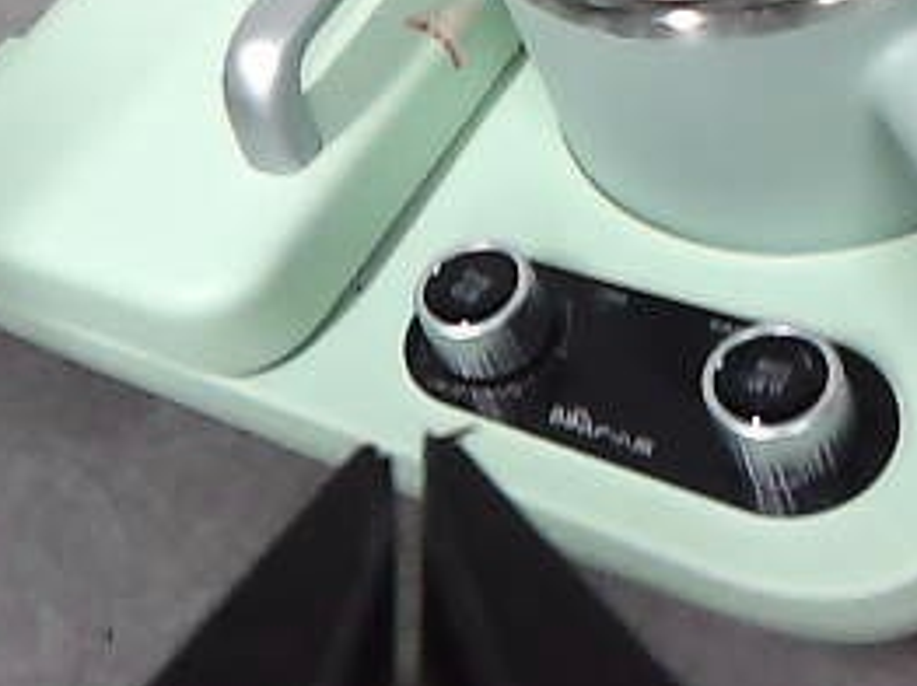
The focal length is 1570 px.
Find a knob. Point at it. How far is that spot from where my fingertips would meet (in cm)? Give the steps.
Where the fingertips would meet: at (412, 496), depth: about 12.3 cm
Knob: at (484, 306), depth: about 41.5 cm
Ahead = object depth - fingertip depth = 41.5 - 12.3 = 29.2 cm
Right of the fingertips: about 2.1 cm
Down from the fingertips: about 2.0 cm
Total distance = sqrt(ahead^2 + right^2 + down^2) = sqrt(29.2^2 + 2.1^2 + 2.0^2) = 29.3 cm
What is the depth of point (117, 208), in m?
0.471
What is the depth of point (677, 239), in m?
0.430
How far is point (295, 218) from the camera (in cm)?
44.5
